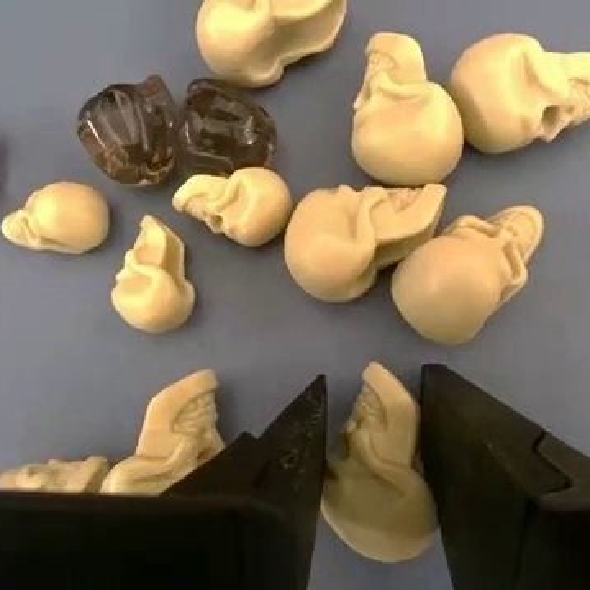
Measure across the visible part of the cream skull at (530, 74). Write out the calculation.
Actual span ~ 2.1 cm
Opposite edges: (516, 34), (553, 138)
Apparent span = sqrt((553 - 516)**2 + (138 - 34)**2) = 110 px
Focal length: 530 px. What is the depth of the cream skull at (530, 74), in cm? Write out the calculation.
Distance from the camera = focal length * actual span / apparent span = 530 * 2.1 / 110 = 10.1 cm
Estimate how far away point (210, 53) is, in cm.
11.2
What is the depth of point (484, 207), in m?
0.113
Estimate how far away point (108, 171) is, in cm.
11.3
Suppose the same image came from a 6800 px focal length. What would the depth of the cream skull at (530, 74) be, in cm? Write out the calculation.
Distance from the camera = focal length * actual span / apparent span = 6800 * 2.1 / 110 = 129.8 cm
